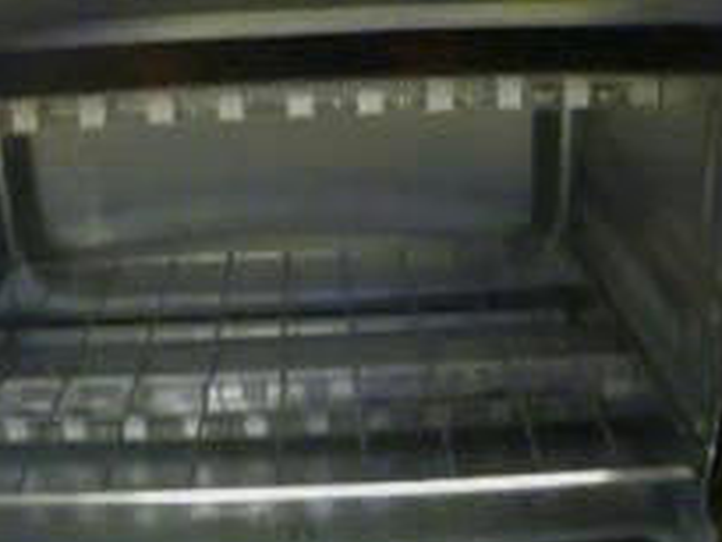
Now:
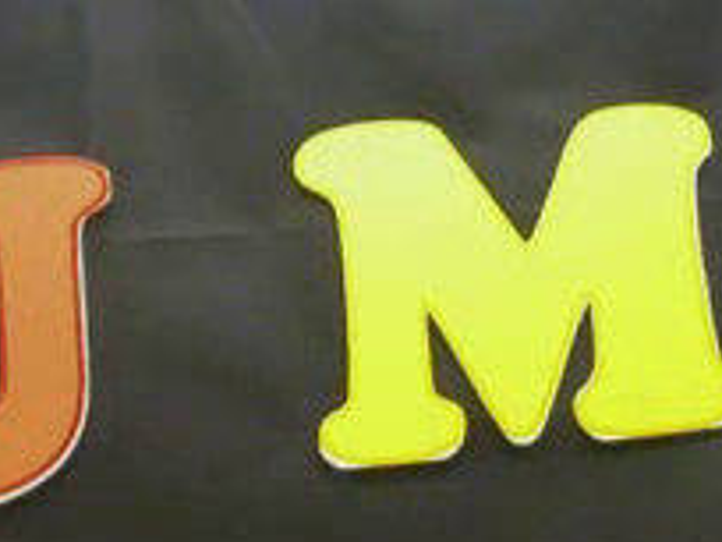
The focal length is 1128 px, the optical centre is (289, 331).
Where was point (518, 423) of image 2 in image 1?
out of view
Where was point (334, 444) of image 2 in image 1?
out of view
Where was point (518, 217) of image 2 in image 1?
out of view
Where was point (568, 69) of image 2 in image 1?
out of view
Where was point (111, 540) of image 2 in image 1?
out of view
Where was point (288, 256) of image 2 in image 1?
out of view
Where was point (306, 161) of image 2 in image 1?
out of view
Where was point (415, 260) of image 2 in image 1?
out of view
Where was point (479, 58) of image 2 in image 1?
out of view
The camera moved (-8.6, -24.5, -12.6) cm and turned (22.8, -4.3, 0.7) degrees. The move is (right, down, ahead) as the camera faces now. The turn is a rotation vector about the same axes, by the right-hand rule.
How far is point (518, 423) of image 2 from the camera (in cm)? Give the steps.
Same point in image 1: out of view, so can't triangulate
Depth ≈ 80.2 cm
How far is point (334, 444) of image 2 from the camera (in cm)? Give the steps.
Same point in image 1: out of view, so can't triangulate
Depth ≈ 80.0 cm
